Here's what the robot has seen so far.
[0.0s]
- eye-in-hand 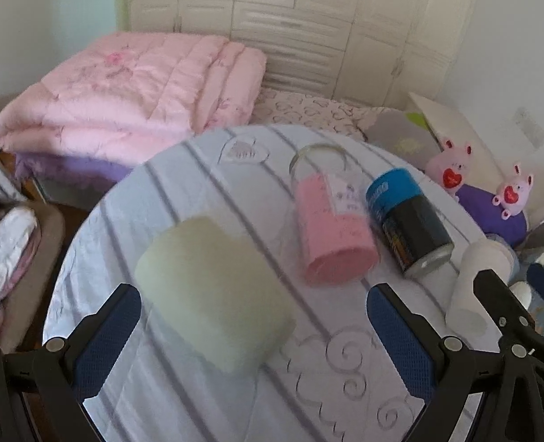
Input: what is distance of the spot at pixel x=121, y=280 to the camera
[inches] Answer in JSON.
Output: {"result_in": 8.2}
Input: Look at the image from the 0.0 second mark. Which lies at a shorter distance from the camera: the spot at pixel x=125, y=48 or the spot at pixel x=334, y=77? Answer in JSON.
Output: {"result": "spot at pixel x=125, y=48"}
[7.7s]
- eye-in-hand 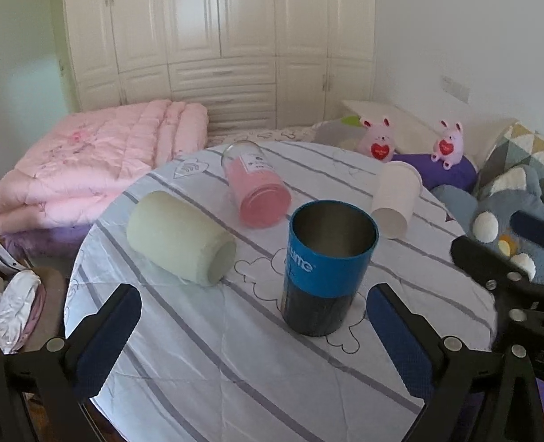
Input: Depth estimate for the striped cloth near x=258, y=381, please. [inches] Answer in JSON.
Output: {"result_in": 7.7}
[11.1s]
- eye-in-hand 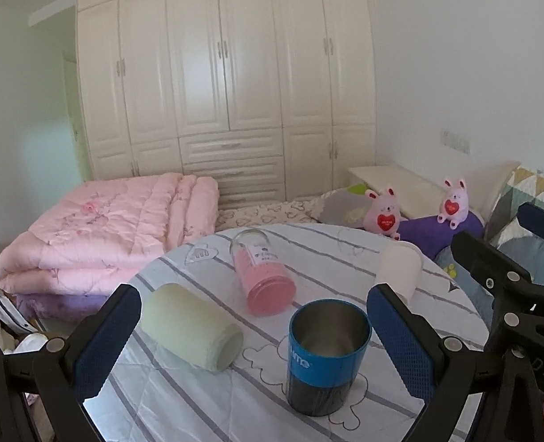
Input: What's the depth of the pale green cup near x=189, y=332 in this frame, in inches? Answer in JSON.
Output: {"result_in": 10.0}
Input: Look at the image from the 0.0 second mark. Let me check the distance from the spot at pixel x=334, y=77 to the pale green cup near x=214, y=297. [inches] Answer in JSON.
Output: {"result_in": 74.9}
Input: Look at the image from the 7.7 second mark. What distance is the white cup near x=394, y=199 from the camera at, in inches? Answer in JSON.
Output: {"result_in": 12.3}
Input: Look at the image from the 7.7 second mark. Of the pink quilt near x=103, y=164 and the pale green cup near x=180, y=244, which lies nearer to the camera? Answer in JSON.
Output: {"result": "pale green cup"}
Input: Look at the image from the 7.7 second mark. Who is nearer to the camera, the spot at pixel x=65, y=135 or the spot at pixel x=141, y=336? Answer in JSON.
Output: {"result": "spot at pixel x=141, y=336"}
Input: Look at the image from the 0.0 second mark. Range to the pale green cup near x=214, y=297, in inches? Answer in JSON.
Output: {"result_in": 6.3}
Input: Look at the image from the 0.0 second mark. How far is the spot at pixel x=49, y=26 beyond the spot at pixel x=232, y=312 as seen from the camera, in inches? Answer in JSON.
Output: {"result_in": 48.1}
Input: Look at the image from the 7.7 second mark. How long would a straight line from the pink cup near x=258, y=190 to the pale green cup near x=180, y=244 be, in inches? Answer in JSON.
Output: {"result_in": 4.4}
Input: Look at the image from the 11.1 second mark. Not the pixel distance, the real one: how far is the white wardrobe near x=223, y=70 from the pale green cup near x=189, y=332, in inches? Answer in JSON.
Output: {"result_in": 74.8}
